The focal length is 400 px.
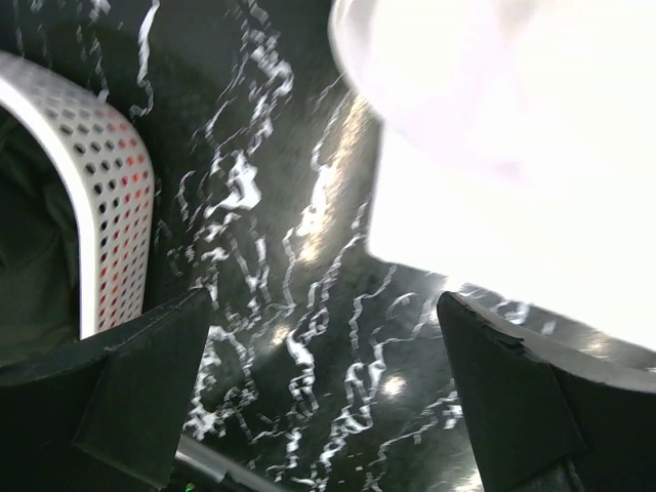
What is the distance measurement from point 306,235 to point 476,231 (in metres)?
0.111

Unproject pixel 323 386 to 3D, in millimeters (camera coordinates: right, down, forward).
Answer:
(-5, 114, 332)

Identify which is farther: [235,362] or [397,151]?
[235,362]

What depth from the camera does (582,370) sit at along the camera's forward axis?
0.071 m

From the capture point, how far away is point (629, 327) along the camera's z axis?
0.769 feet

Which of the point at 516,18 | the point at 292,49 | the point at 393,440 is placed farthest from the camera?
the point at 393,440

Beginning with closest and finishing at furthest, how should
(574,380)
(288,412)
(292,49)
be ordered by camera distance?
(574,380) → (292,49) → (288,412)

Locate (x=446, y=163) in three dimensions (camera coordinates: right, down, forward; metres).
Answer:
(0.067, -0.050, 0.230)

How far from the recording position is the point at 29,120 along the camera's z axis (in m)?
0.198

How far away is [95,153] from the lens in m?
0.233

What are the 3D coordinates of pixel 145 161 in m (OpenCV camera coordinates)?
(-0.128, -0.061, 0.275)

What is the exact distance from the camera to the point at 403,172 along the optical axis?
0.240 m

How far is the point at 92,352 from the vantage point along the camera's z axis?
8.6cm

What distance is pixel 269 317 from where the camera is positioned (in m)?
0.319

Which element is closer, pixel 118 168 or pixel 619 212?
pixel 619 212

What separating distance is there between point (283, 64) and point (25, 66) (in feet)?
0.570

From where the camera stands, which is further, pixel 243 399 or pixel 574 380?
pixel 243 399

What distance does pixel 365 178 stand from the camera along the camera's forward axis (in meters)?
0.249

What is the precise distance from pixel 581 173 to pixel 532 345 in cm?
16.1

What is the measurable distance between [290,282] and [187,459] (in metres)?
0.283

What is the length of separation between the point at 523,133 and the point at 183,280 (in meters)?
0.269

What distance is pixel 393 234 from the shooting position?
258 mm

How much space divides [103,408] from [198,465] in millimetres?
422
